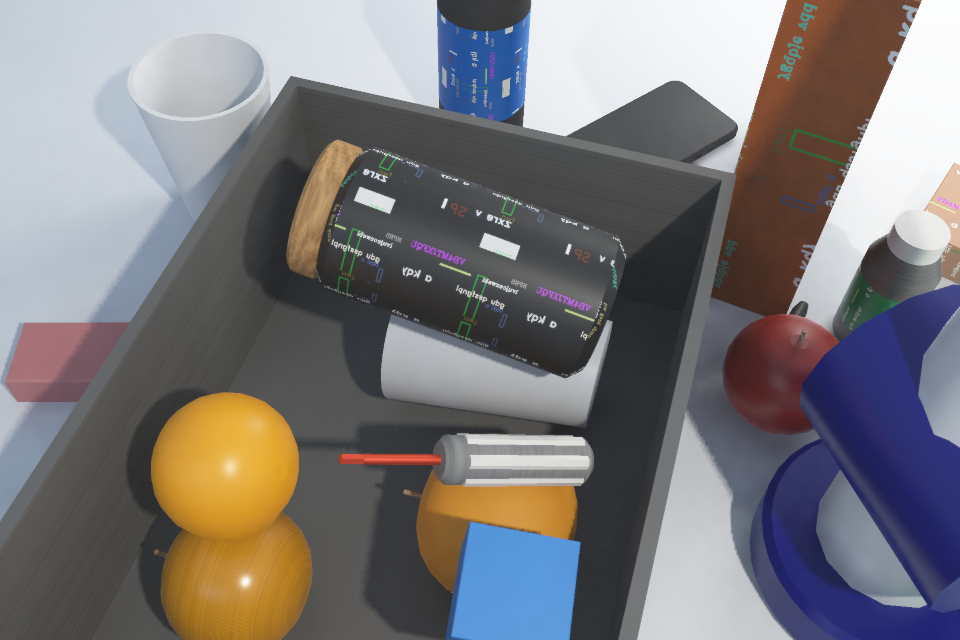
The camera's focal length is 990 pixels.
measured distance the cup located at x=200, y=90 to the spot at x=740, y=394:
387 millimetres
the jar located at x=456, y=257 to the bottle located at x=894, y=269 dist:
265 millimetres
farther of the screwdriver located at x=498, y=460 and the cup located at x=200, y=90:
the cup
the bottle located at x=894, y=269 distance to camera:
557 millimetres
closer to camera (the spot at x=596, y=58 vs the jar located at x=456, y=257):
the jar located at x=456, y=257
